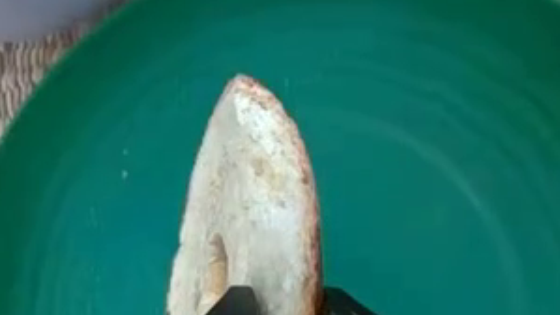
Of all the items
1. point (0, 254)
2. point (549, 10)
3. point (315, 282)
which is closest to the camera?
point (315, 282)

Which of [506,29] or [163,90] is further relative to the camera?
[163,90]

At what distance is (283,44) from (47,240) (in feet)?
0.388

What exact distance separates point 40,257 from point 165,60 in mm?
91

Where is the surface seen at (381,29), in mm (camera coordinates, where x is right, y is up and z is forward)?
(35, 44, 220)

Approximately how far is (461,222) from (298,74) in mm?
79

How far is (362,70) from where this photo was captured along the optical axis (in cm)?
22.5

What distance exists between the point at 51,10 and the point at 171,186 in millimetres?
78

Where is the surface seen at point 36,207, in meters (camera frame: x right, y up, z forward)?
(-0.095, -0.019, 0.230)

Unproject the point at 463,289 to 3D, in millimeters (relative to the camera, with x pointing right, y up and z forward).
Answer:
(60, -44, 202)

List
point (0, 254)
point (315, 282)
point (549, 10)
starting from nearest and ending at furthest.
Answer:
point (315, 282)
point (549, 10)
point (0, 254)

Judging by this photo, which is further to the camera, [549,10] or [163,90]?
[163,90]

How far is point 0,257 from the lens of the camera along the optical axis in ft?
0.729

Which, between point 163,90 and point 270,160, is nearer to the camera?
point 270,160

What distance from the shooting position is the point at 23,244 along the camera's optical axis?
0.227m

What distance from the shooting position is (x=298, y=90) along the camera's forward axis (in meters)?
0.231

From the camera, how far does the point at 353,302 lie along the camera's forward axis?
0.097 meters

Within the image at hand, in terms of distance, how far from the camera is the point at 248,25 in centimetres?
23.1

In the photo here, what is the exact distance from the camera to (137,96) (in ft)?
0.779

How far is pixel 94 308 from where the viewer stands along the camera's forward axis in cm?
22.9

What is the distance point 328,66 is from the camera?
22.8 centimetres

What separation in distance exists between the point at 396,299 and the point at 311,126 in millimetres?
69
